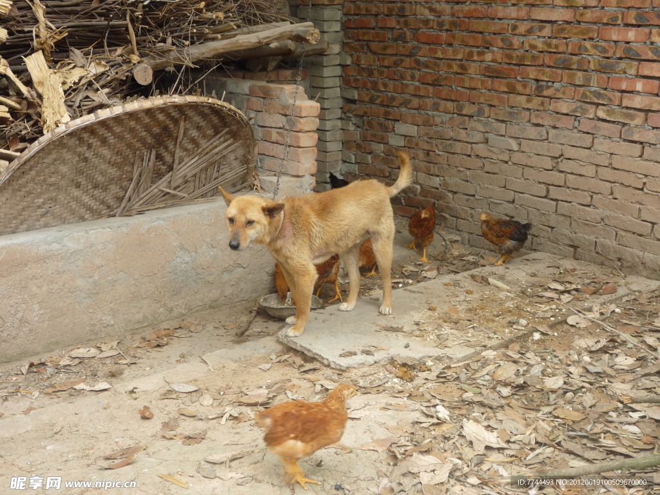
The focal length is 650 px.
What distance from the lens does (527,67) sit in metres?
5.78

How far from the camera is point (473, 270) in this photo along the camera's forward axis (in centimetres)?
573

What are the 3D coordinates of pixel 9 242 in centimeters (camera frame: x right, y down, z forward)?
(-212, -4, 431)

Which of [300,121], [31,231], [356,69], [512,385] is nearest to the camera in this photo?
[512,385]

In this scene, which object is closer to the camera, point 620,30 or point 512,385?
point 512,385

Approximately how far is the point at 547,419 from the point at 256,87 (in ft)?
12.0

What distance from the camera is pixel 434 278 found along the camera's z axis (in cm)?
581

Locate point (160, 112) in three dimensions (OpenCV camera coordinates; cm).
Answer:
(-127, -101, 489)

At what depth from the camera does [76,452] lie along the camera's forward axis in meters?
3.41

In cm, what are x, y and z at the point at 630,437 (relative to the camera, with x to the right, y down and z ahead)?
(155, 98, 336)

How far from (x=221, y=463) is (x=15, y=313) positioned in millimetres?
2072

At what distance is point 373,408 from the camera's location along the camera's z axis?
366 cm

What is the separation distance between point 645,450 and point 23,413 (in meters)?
3.45

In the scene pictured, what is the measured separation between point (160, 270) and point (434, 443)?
106 inches

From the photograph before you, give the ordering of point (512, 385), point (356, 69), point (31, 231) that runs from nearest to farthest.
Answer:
point (512, 385) → point (31, 231) → point (356, 69)

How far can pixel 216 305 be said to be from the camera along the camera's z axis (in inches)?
218

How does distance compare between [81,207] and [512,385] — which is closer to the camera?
[512,385]

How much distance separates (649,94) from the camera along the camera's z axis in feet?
16.5

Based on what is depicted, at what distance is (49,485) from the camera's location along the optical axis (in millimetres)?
3082

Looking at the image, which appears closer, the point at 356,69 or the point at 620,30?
the point at 620,30

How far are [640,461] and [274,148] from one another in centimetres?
390

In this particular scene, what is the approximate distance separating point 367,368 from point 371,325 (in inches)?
24.4

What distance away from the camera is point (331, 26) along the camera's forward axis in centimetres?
718
